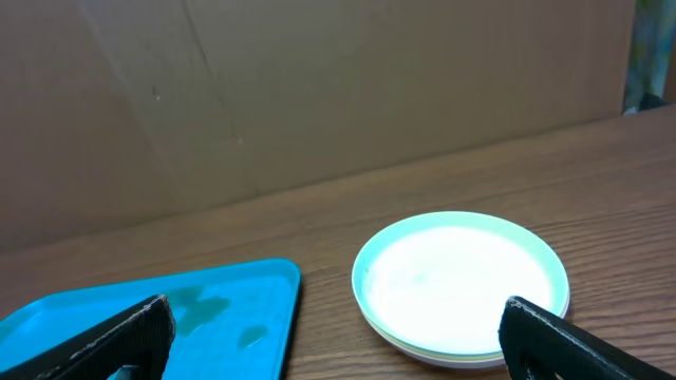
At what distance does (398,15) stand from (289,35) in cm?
16.6

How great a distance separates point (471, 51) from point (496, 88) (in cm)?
7.6

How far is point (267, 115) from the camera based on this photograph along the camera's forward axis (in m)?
0.582

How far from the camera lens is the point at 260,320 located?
0.354 m

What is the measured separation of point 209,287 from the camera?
1.395 ft

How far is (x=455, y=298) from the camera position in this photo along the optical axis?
311mm

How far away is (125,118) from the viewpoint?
58.4 cm

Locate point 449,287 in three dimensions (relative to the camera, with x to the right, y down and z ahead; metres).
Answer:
(0.108, 0.094, 0.323)

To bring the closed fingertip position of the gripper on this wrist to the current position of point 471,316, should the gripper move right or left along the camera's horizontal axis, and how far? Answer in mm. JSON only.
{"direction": "right", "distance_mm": 116}

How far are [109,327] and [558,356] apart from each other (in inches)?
3.73

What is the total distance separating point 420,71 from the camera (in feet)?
1.790

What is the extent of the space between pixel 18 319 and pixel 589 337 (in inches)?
24.76

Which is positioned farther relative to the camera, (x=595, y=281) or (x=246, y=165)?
(x=246, y=165)

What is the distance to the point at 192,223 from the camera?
2.023ft

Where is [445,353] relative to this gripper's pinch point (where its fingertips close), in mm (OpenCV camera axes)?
(81, 85, 154)

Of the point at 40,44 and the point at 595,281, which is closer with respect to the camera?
the point at 595,281

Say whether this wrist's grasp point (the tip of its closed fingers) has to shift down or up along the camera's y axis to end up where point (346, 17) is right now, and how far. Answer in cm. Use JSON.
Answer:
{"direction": "up", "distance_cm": 29.1}

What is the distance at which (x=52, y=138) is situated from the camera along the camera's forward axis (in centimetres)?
60.3

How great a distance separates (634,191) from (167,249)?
2.115 ft

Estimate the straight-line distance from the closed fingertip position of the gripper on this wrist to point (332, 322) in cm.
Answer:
25.5

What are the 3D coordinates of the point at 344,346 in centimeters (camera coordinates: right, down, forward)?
(0.9, 14.0, 30.3)

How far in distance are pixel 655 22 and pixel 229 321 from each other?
2.376 feet

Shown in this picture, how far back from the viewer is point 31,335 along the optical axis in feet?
1.420

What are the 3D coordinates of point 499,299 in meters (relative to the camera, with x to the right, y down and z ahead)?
(0.144, 0.097, 0.298)
